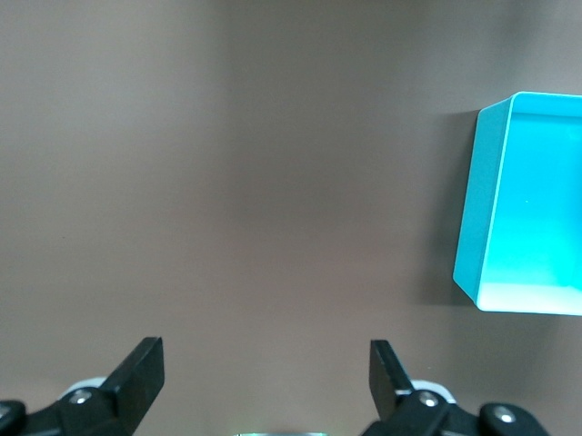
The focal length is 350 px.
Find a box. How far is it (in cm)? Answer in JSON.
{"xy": [473, 208], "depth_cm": 57.0}
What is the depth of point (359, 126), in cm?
57.6
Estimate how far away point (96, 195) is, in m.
0.588
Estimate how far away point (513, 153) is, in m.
0.593
